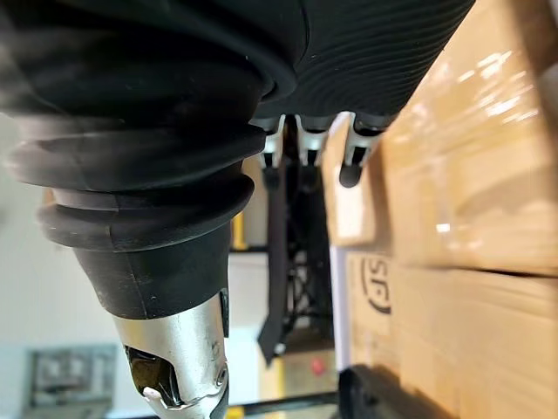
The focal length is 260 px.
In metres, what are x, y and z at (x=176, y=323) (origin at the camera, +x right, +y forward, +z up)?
(-0.029, 0.079, -0.031)

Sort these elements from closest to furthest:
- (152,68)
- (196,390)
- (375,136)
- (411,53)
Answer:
1. (152,68)
2. (411,53)
3. (196,390)
4. (375,136)

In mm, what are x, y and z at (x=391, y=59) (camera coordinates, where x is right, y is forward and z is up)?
(30, 66, 40)

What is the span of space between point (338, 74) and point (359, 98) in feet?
0.049

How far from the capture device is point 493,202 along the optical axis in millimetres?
180

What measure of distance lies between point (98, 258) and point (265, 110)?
6.9 cm

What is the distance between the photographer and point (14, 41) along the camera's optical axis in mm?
37

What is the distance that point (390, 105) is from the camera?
0.285ft

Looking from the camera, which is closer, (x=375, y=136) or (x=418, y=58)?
(x=418, y=58)

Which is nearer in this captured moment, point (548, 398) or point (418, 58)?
point (418, 58)

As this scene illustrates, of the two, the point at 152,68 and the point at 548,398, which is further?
the point at 548,398

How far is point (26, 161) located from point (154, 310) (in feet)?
0.151

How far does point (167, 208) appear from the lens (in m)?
0.060

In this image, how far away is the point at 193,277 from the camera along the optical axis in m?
0.075

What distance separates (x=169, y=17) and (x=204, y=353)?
91 mm

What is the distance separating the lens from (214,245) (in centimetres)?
7.4

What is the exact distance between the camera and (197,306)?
8.1 centimetres

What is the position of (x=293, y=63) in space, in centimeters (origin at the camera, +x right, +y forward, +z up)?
(0.5, 6.0, 3.6)

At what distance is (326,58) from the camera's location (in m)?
0.064

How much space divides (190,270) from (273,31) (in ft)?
0.193

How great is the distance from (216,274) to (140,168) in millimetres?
41

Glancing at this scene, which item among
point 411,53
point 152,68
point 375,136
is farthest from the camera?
point 375,136

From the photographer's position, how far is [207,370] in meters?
0.091
